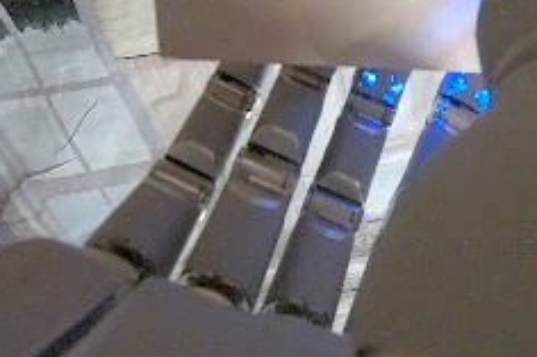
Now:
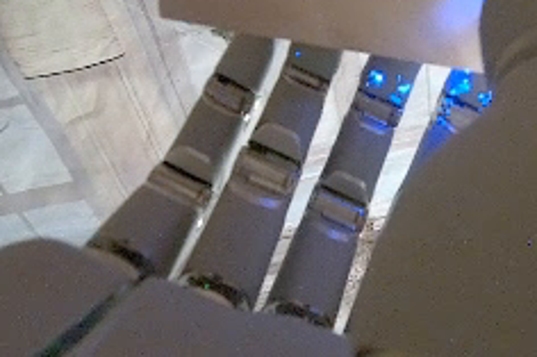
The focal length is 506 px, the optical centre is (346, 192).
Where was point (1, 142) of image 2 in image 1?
[88, 120]
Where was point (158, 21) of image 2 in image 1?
hidden
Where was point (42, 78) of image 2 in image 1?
[129, 59]
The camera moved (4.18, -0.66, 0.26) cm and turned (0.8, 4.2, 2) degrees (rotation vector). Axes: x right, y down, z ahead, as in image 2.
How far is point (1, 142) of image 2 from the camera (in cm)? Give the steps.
Same point in image 1: (88, 120)
Lens distortion: small
With the camera's turn undone = (88, 120) rotated by (-0.8, -4.2, -2) degrees = (38, 134)
Shift in x = 38 - 1 = 37 px
Pixels from centre = 38 - 346 = -308 px
Depth = (focal length * move right - pixels from centre * move ahead) / shift = (506 * 4.18 - (-308) * 0.26) / 37 = (2115.08 - (-80.08)) / 37 = 2195.16 / 37 = 59.3 cm
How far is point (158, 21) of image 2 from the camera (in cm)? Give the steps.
Same point in image 1: hidden, so can't triangulate
Estimated depth ~ 53.5 cm
